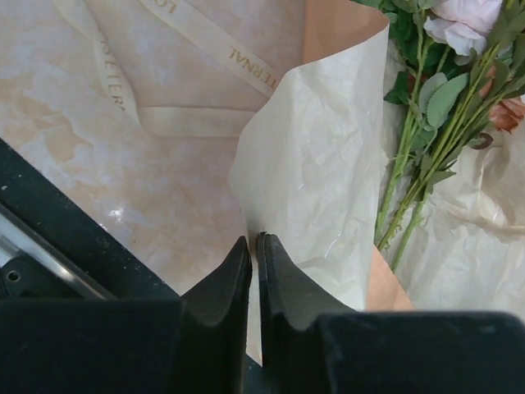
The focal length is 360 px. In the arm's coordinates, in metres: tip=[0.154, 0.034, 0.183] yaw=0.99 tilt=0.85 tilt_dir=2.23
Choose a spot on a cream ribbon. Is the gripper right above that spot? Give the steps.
Cream ribbon: at (166, 121)
Going straight down, the gripper lands at: (191, 204)
Offset right in the image ~ -0.021 m
Offset up in the image ~ 0.071 m
Image right, in the arm's axes = (cos(yaw), sin(yaw)) = (cos(0.99), sin(0.99)) = (0.549, 0.836)
Image up, in the arm's axes = (-sin(yaw), cos(yaw)) = (-0.836, 0.549)
Move = offset right * image right + offset up * image up = -0.021 * (0.549, 0.836) + 0.071 * (-0.836, 0.549) = (-0.071, 0.021) m
New position = tip + move = (0.154, 0.034) + (-0.071, 0.021) = (0.083, 0.055) m
Length of the move = sqrt((-0.071)**2 + 0.021**2) = 0.074 m
Lined up (within 0.02 m)? 0.074 >= 0.02, so no
